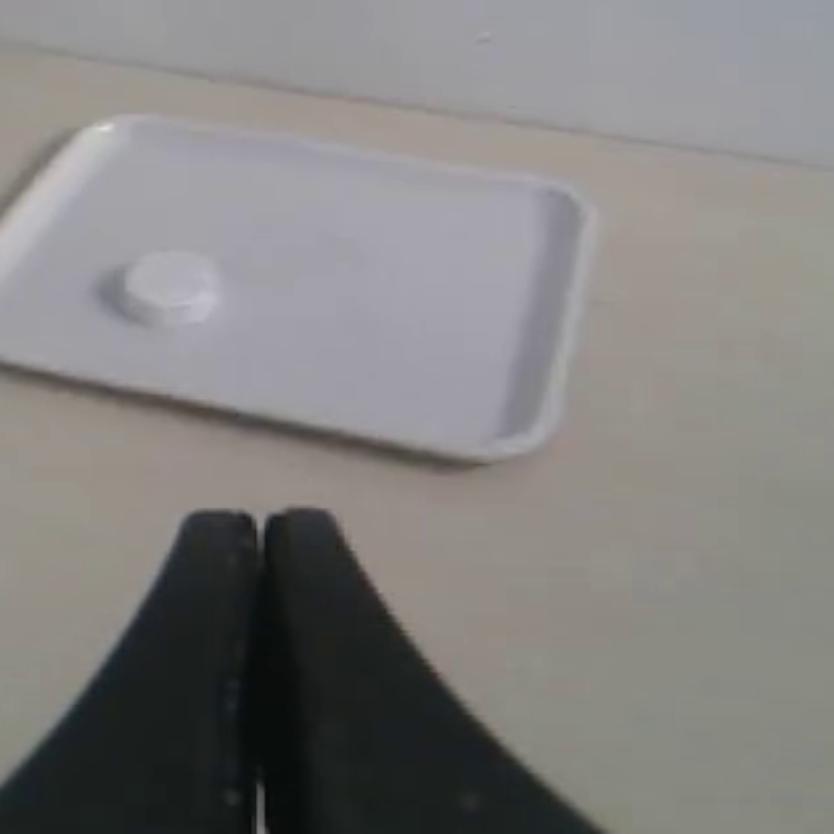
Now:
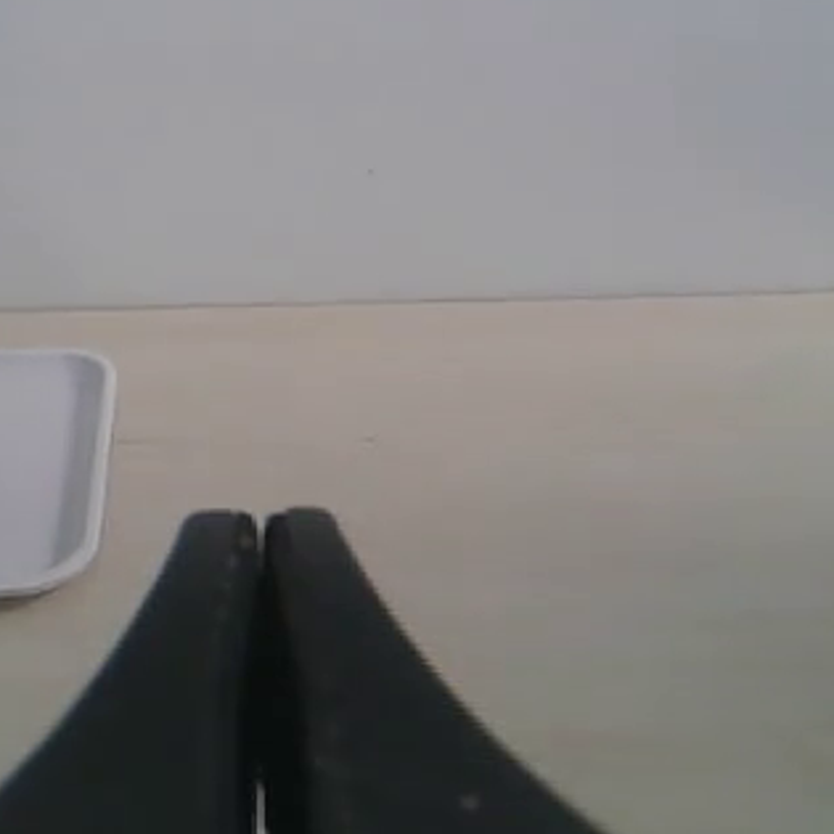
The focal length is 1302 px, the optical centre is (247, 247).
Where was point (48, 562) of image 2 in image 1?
[497, 431]
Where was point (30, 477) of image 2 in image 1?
[488, 326]
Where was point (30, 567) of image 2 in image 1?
[477, 432]
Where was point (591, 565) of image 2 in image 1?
out of view
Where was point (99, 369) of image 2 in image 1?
[578, 212]
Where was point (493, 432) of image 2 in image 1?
out of view
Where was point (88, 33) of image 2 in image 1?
out of view
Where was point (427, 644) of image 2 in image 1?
out of view
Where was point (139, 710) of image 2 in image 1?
on the gripper
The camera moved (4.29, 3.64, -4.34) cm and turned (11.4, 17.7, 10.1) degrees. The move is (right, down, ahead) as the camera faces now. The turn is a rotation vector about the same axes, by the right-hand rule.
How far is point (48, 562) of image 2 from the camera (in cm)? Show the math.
In image 1: (497, 431)
Lens distortion: small
Corrected for the turn = (497, 431) rotated by (-11.4, -17.7, -10.1) degrees = (147, 689)
Parallax in y = 689 - 562 = 127 px
Pixels from centre = 689 - 247 = 442 px
Depth = (focal length * move down - pixels from centre * move ahead) / parallax = (1302 * 3.64 - 442 * (-4.34)) / 127 = (4739.28 - (-1918.28)) / 127 = 6657.56 / 127 = 52.4 cm
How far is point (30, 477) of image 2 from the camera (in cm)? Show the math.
In image 1: (488, 326)
Lens distortion: small
Corrected for the turn = (488, 326) rotated by (-11.4, -17.7, -10.1) degrees = (118, 582)
Parallax in y = 582 - 477 = 105 px
Pixels from centre = 582 - 247 = 335 px
Depth = (focal length * move down - pixels from centre * move ahead) / parallax = (1302 * 3.64 - 335 * (-4.34)) / 105 = (4739.28 - (-1453.9)) / 105 = 6193.18 / 105 = 59.0 cm
